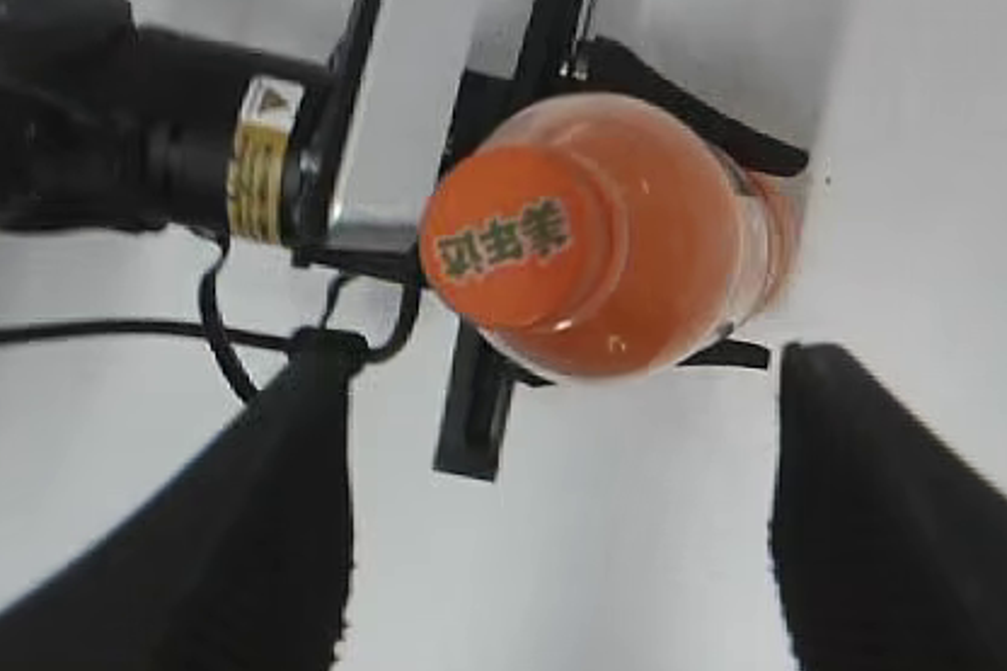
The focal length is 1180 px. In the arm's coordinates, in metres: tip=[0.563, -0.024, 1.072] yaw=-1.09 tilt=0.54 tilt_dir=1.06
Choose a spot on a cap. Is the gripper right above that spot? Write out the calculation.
Cap: at (514, 243)
Spot straight below the gripper: (824, 283)
Gap right in the picture ≈ -0.027 m
Gap up in the picture ≈ 0.020 m
Picture right, in the arm's axes = (cos(yaw), sin(yaw)) = (cos(-1.09), sin(-1.09)) = (0.462, -0.887)
Picture up, in the arm's axes = (-sin(yaw), cos(yaw)) = (0.887, 0.462)
Move = gap right × picture right + gap up × picture up = -0.027 × (0.462, -0.887) + 0.020 × (0.887, 0.462) = (0.005, 0.033) m
New position = tip + move = (0.563, -0.024) + (0.005, 0.033) = (0.568, 0.009) m
Length of the move = √(0.005² + 0.033²) = 0.033 m
Lined up (within 0.02 m)? 0.033 ≥ 0.02, so no
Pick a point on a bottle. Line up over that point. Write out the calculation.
Bottle: at (705, 248)
Spot straight below the gripper: (824, 283)
Gap right in the picture ≈ -0.005 m
Gap up in the picture ≈ 0.017 m
Picture right, in the arm's axes = (cos(yaw), sin(yaw)) = (cos(-1.09), sin(-1.09)) = (0.462, -0.887)
Picture up, in the arm's axes = (-sin(yaw), cos(yaw)) = (0.887, 0.462)
Move = gap right × picture right + gap up × picture up = -0.005 × (0.462, -0.887) + 0.017 × (0.887, 0.462) = (0.013, 0.012) m
New position = tip + move = (0.563, -0.024) + (0.013, 0.012) = (0.576, -0.012) m
Length of the move = √(0.013² + 0.012²) = 0.018 m
Lined up to begin with (within 0.02 m)? 0.018 < 0.02, so yes
